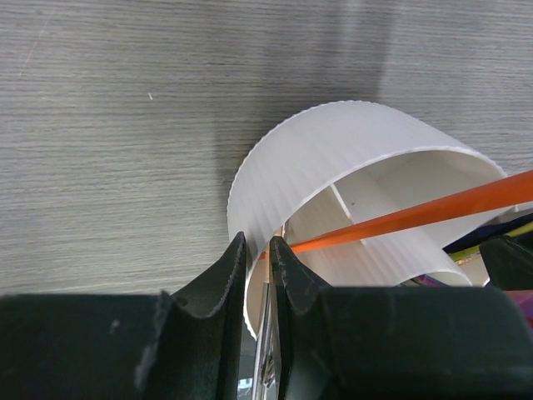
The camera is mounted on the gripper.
To line the gripper up with the orange chopstick near <511, 191>, it needs to move 6.8 centimetres to the right.
